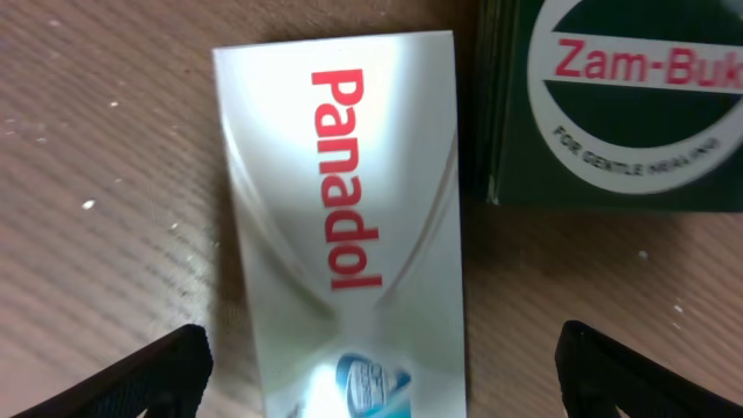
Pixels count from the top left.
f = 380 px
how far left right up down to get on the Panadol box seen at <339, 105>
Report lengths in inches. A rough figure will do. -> left 0in and up 2in
